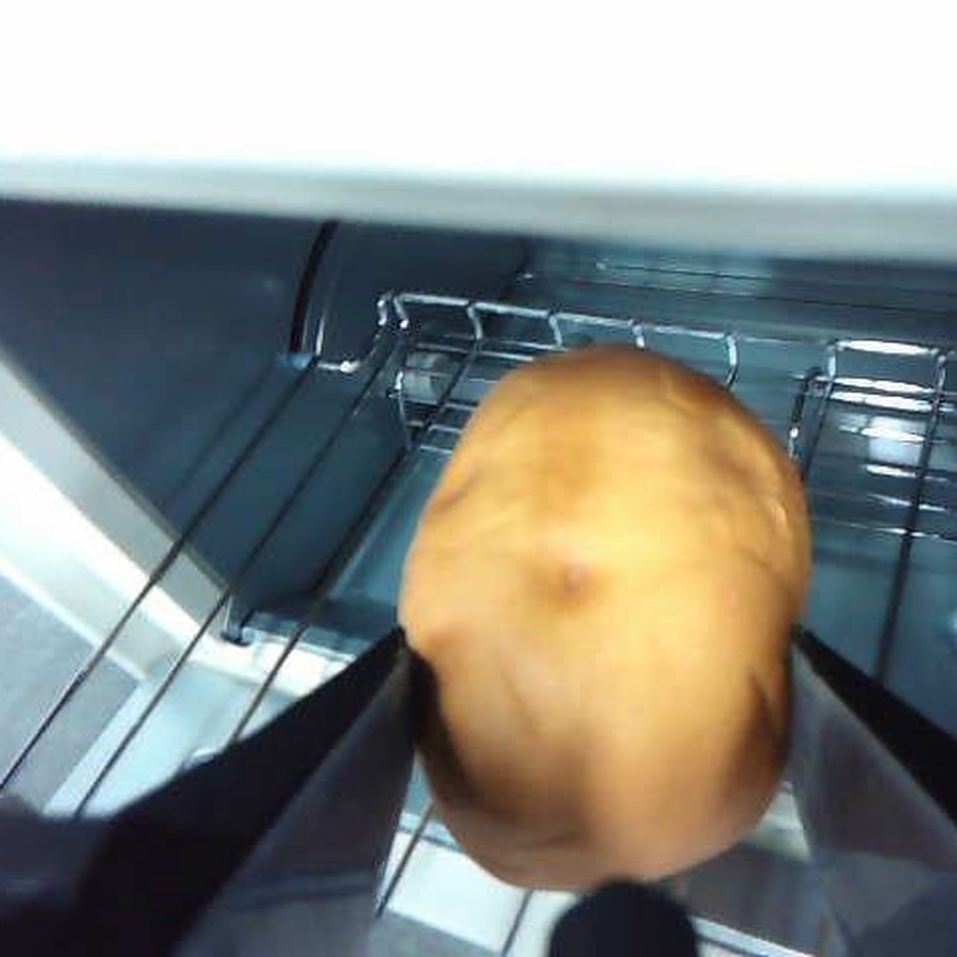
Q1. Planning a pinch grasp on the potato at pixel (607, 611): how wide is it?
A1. 5.3 centimetres

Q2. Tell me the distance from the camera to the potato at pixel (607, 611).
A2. 10.7 centimetres

